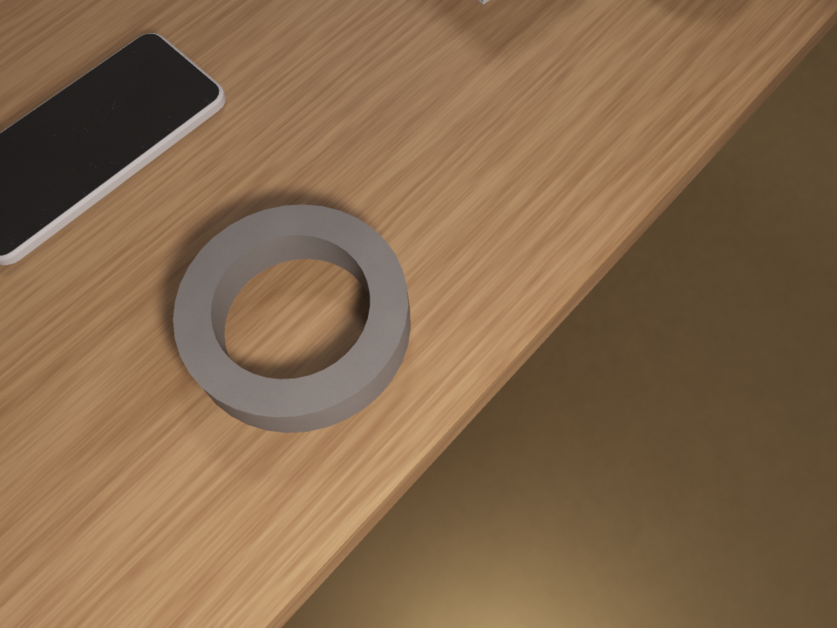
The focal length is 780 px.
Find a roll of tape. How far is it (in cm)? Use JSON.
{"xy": [264, 251], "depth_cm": 39.2}
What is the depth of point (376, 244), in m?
0.38
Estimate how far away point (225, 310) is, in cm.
39.1
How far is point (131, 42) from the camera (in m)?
0.47
